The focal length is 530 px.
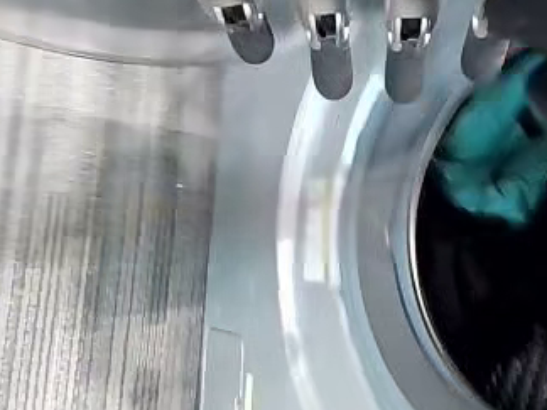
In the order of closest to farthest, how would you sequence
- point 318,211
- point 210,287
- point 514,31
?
point 514,31 → point 318,211 → point 210,287

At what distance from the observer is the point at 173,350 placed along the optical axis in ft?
1.997

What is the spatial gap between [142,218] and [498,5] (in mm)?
542

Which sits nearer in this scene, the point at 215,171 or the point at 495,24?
the point at 495,24

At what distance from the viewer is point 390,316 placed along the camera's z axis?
0.387m

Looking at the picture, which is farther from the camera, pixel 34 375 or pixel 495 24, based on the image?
pixel 34 375

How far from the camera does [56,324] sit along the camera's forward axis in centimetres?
56.3

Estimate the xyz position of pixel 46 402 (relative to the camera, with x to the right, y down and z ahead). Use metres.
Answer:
(-0.203, 0.181, 0.562)

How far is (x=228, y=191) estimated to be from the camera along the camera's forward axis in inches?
23.66

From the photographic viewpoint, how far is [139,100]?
1.912 ft

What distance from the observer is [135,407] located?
1.947 ft

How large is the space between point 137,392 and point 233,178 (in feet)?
0.773

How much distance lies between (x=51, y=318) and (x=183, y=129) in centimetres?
22.0

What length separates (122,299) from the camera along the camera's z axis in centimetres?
58.3

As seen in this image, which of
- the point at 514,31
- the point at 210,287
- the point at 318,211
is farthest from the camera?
the point at 210,287

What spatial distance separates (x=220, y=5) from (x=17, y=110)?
1.482 feet

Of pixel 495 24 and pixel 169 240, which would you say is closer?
pixel 495 24

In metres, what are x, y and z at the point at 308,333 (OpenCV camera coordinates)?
(0.030, 0.106, 0.452)

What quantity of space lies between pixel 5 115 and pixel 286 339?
329 mm

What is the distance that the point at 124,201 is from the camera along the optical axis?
1.905 ft

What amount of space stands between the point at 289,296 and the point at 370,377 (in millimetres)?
112

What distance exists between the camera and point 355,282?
0.413 meters

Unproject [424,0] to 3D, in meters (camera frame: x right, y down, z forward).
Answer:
(0.042, -0.058, 0.141)
